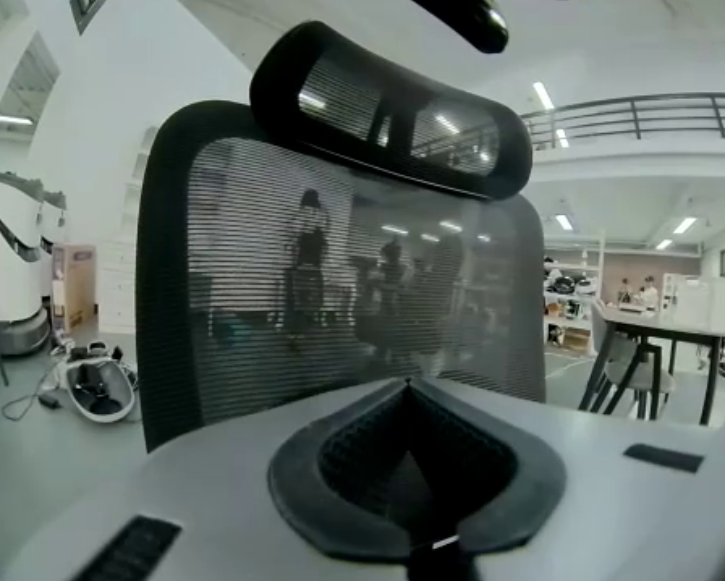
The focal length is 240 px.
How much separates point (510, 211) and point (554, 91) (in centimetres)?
620.5

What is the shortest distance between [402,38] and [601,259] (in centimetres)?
591.0

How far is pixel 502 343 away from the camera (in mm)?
295

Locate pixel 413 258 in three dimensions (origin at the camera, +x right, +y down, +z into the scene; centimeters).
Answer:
(6.0, -3.9, 28.4)

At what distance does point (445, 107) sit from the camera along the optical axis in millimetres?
256

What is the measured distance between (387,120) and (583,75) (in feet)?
19.05

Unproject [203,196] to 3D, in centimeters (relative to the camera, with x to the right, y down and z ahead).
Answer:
(-15.0, -8.2, 20.1)

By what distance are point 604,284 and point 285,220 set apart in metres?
9.06

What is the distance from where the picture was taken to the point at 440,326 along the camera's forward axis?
28.7 centimetres

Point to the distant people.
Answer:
(649,292)

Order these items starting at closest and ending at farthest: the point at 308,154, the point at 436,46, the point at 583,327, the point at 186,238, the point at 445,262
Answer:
1. the point at 186,238
2. the point at 308,154
3. the point at 445,262
4. the point at 583,327
5. the point at 436,46

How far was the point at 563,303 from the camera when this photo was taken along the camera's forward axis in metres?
3.01

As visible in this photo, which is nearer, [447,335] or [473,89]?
[447,335]

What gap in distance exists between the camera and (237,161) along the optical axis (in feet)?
0.70

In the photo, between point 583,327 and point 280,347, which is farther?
point 583,327

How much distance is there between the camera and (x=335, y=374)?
24.4 centimetres

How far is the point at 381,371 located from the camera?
0.26 meters

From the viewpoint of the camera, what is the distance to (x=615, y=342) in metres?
0.76
